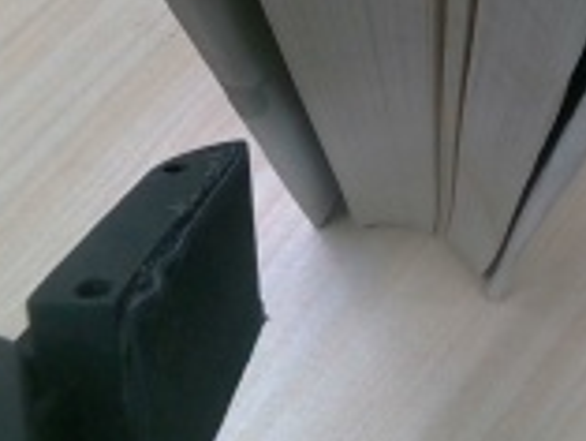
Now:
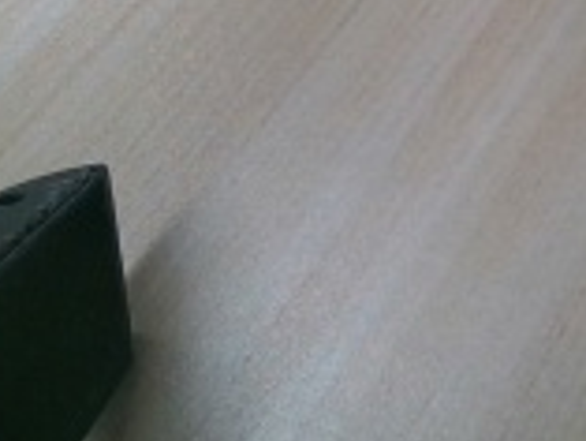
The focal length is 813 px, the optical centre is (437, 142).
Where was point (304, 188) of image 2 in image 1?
[526, 332]
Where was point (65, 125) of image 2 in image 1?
[408, 283]
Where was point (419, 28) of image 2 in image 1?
out of view
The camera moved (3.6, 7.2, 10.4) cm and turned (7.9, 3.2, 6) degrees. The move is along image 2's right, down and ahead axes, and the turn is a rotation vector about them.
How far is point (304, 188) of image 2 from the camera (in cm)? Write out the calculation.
Same point in image 1: (526, 332)
Lens distortion: small
Corrected for the turn = (526, 332) rotated by (-7.9, -3.2, -6) degrees = (509, 445)
Parallax in y = 445 - 188 = 257 px
Pixels from centre = 445 - 142 = 303 px
Depth = (focal length * move down - pixels from centre * move ahead) / parallax = (813 * 7.2 - 303 * 10.4) / 257 = (5853.6 - 3151.2) / 257 = 2702.4 / 257 = 10.5 cm
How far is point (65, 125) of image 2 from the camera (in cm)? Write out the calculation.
Same point in image 1: (408, 283)
Lens distortion: small
Corrected for the turn = (408, 283) rotated by (-7.9, -3.2, -6) degrees = (382, 407)
Parallax in x = 382 - 65 = 317 px
Pixels from centre = 382 - 437 = -55 px
Depth = (focal length * move right - pixels from centre * move ahead) / parallax = (813 * 3.6 - (-55) * 10.4) / 317 = (2926.8 - (-572)) / 317 = 3498.8 / 317 = 11.0 cm
